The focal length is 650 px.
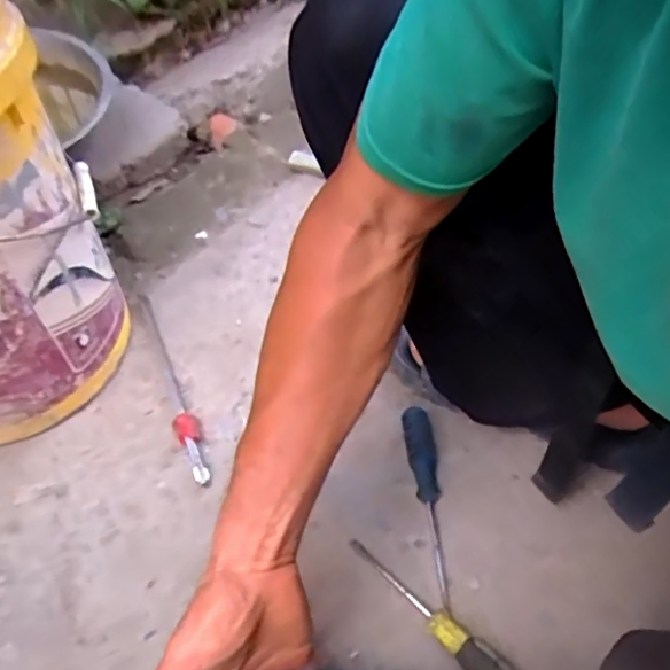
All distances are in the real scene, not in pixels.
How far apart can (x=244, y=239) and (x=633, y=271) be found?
1.984 ft

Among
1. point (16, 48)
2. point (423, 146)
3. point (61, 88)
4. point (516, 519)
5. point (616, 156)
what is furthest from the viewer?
point (61, 88)

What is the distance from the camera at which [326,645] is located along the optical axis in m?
0.538

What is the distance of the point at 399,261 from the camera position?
1.314ft

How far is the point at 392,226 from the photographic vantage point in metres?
0.382

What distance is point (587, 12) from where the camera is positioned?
0.247 metres

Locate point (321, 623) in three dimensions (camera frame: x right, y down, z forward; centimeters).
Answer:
(-1.1, 24.5, 54.9)

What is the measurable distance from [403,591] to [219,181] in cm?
61.5

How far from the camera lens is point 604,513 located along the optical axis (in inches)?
23.98

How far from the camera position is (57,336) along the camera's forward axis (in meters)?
0.627

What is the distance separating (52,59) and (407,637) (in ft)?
3.218

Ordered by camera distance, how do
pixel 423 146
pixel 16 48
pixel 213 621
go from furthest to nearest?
pixel 16 48
pixel 213 621
pixel 423 146

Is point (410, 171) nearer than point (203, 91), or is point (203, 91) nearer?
point (410, 171)

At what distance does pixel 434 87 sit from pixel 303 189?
0.572 metres

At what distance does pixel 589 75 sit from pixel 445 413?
0.464 m

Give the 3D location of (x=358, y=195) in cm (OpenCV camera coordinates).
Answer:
(1.4, -8.1, 37.7)

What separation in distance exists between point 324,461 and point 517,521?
0.268 metres

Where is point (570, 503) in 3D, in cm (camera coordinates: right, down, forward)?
(22.4, 16.0, 61.5)

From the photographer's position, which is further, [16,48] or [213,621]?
[16,48]

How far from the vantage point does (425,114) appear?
1.043ft

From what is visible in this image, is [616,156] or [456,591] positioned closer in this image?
[616,156]

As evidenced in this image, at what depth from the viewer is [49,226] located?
0.574 metres

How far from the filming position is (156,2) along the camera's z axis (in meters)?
1.453
